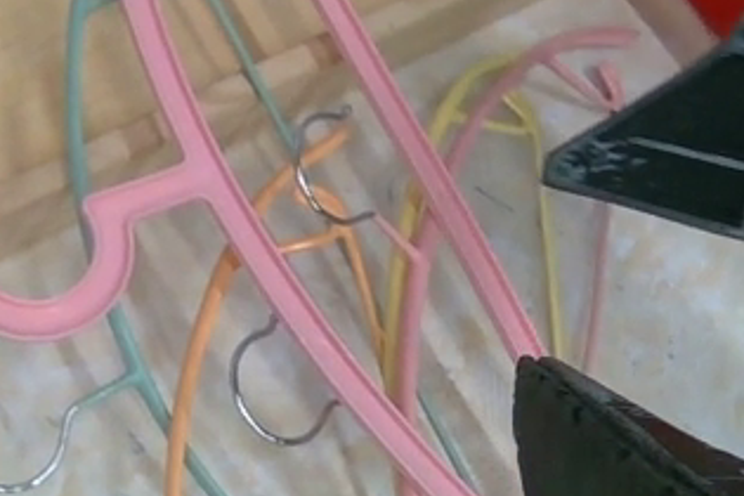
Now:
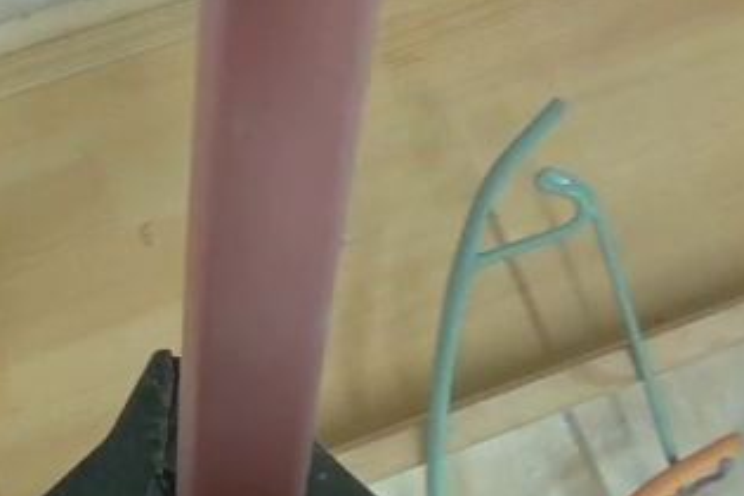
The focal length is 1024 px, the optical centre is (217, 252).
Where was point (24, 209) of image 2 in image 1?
out of view
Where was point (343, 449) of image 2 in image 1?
[5, 201]
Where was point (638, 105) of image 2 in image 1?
out of view
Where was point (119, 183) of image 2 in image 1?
out of view
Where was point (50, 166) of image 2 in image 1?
out of view
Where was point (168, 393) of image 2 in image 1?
on the gripper
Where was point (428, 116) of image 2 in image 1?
out of view
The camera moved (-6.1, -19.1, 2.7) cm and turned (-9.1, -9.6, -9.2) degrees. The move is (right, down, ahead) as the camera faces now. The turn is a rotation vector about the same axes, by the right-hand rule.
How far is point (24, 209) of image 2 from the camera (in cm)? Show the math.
In image 1: out of view, so can't triangulate
Depth ≈ 47.7 cm
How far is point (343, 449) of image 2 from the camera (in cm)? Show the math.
In image 1: (5, 201)
Lens distortion: small
With the camera's turn undone = (5, 201) rotated by (9.1, 9.6, 9.2) degrees = (200, 18)
Disparity in y = 18 - 449 = -431 px
Pixels from centre = 18 - 252 = -234 px
Depth = (focal length · move down - pixels from centre · move ahead) / disparity = (1024 · (-19.1) - (-234) · 2.7) / (-431) = (-19558.4 - (-631.8)) / (-431) = -18926.6 / (-431) = 43.9 cm
